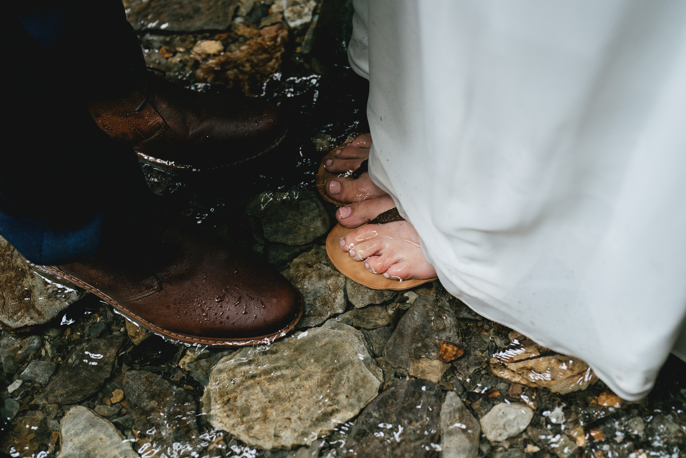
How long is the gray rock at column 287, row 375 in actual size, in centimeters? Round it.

17 centimeters

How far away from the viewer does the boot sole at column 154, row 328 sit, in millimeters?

495 millimeters

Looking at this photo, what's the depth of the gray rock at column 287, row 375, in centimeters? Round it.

48 centimeters

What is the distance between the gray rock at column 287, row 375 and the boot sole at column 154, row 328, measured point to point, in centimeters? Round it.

14 centimeters

